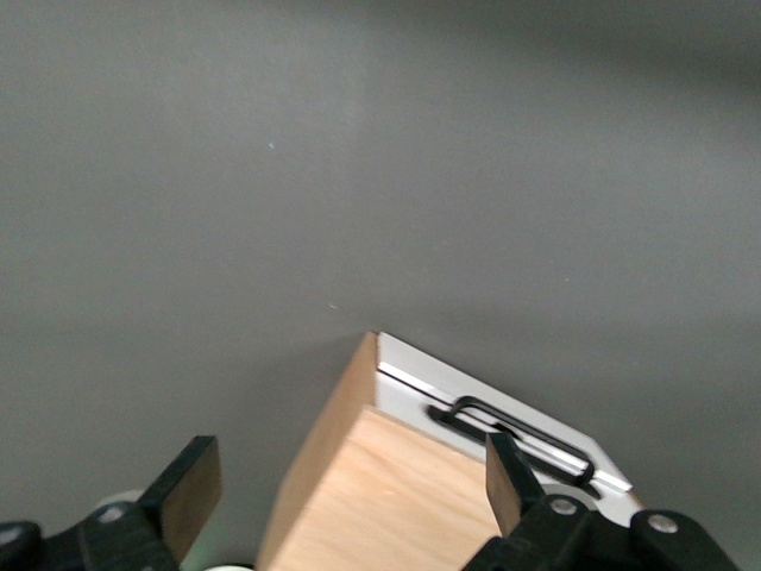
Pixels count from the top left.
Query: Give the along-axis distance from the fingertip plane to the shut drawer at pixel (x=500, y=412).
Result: About 27.6 centimeters
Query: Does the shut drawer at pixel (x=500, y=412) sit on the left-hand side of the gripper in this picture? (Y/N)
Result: N
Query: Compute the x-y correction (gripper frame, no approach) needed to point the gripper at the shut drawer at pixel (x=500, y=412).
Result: Right: 12.2 centimeters; down: 8.0 centimeters
